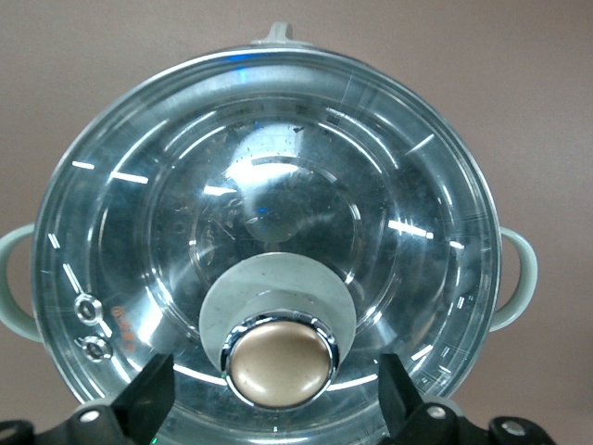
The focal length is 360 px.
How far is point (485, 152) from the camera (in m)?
0.317
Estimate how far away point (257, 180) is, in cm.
18.0
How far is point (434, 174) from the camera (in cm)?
17.4
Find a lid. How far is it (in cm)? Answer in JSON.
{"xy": [254, 150], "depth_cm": 17.7}
